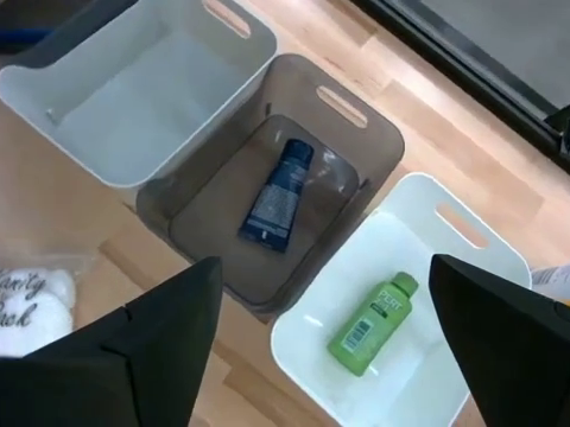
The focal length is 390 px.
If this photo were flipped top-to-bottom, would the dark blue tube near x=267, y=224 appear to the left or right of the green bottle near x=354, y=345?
left
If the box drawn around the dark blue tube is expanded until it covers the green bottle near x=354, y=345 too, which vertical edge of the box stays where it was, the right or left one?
left
